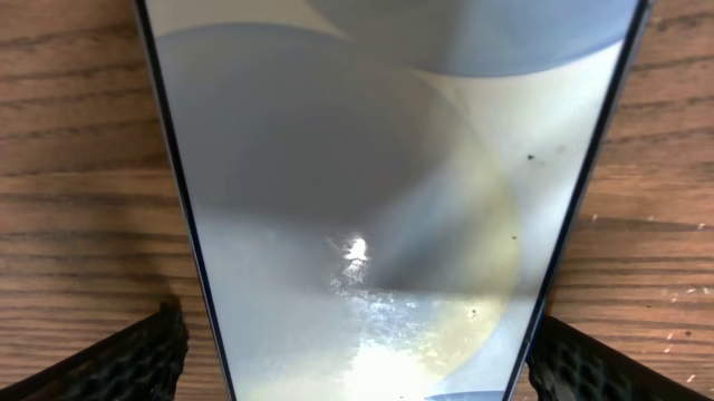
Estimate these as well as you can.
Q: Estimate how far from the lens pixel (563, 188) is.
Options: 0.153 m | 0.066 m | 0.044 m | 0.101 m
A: 0.066 m
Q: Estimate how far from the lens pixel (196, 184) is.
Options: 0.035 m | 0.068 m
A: 0.068 m
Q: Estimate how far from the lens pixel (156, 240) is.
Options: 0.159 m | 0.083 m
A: 0.083 m
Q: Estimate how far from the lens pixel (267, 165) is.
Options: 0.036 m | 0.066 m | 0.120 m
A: 0.066 m
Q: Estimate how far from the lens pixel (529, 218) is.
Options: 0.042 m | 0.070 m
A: 0.070 m
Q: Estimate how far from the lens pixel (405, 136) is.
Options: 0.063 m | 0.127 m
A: 0.063 m
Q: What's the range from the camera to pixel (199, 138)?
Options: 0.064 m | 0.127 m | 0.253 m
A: 0.064 m
